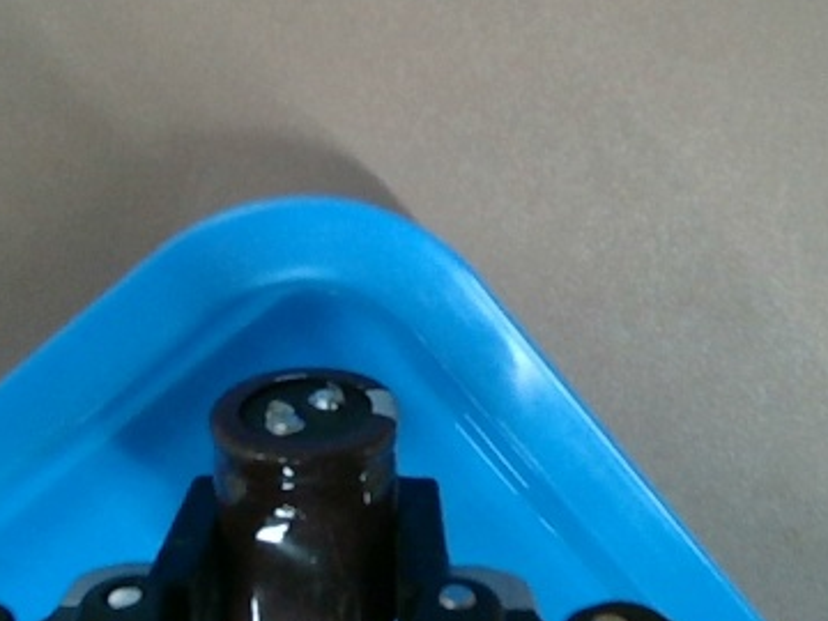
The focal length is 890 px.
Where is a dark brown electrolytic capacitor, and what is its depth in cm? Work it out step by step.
Position in the image: (304, 500)
Edges: (231, 568), (394, 568)
Size in the image = 394 − 231 = 163 px
Physical size ≈ 2.5 cm
Depth = focal length × physical size / size in the image = 890 × 2.5 / 163 = 13.7 cm
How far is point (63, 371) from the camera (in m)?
0.140
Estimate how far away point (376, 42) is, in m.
0.164
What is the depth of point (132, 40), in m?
0.163
